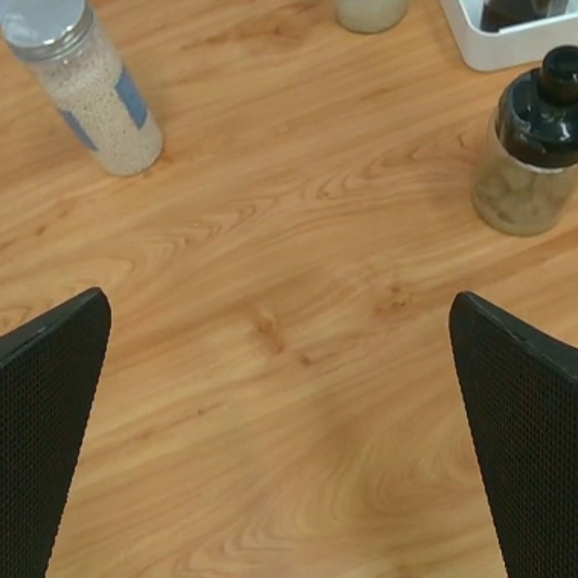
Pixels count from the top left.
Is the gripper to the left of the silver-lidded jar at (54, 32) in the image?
no
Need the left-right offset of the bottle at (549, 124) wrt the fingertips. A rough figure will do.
right 145mm
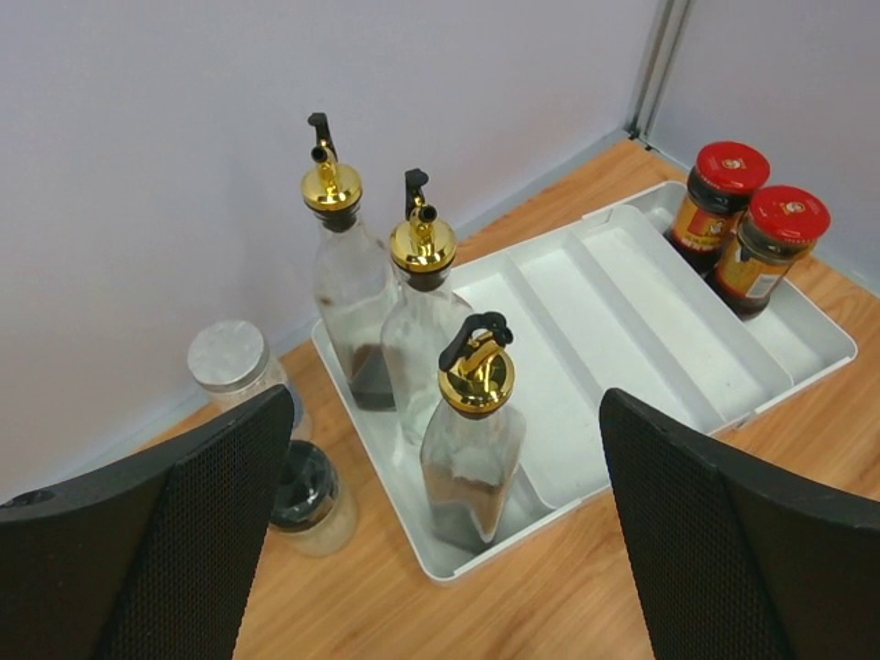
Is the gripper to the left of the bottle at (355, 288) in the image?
no
